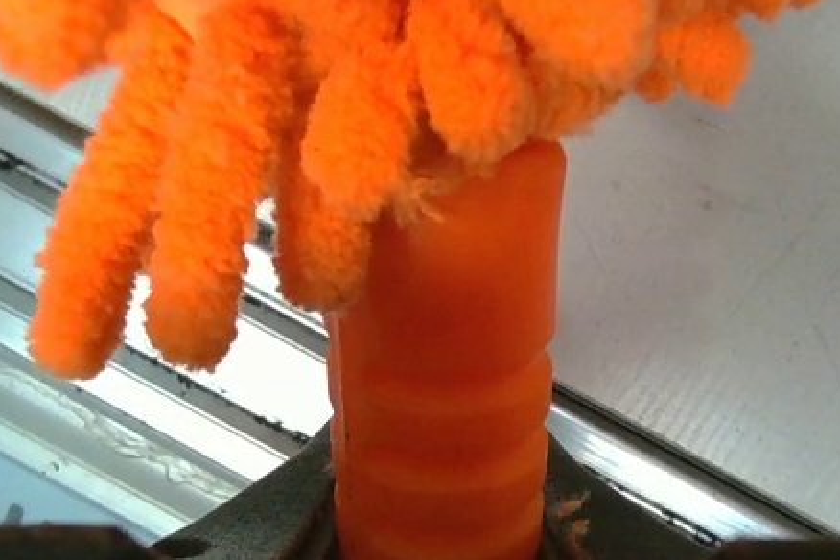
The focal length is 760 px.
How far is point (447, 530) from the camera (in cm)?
8.2
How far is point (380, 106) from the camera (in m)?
0.063
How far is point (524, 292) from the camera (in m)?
0.077
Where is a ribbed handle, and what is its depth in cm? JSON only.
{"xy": [438, 365], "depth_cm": 7.7}
